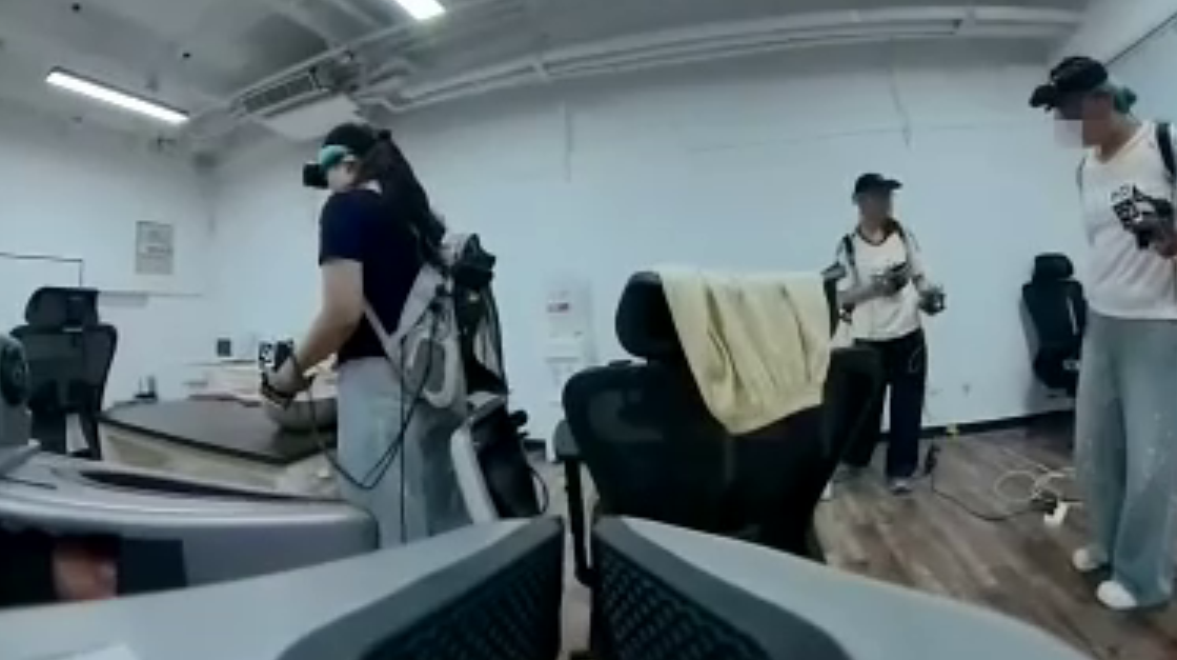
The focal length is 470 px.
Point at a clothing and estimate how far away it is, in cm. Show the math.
Location: (755, 342)
Edge pixels: (743, 276), (743, 434)
Size in the image = 434 - 276 = 158 px
Actual size ~ 18.3 cm
Distance = focal length * actual size / size in the image = 470 * 18.3 / 158 = 54.4 cm
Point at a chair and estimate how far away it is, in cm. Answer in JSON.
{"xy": [680, 418], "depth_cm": 70.6}
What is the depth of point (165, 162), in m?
3.935
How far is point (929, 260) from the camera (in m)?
2.784
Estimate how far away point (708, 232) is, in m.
3.205
